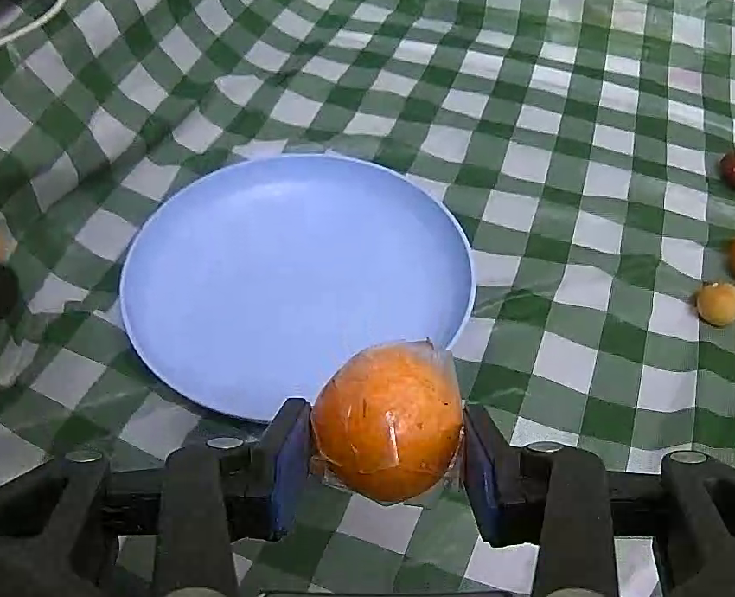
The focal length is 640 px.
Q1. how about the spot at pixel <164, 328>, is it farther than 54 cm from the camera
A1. No.

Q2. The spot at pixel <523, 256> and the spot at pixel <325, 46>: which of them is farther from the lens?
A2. spot at pixel <325, 46>

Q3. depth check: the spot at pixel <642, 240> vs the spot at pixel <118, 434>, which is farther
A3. spot at pixel <642, 240>

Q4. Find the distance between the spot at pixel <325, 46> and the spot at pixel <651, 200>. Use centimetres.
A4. 31.7

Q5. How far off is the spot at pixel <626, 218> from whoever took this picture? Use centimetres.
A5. 42.3

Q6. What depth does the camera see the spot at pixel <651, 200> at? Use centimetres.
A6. 43.5

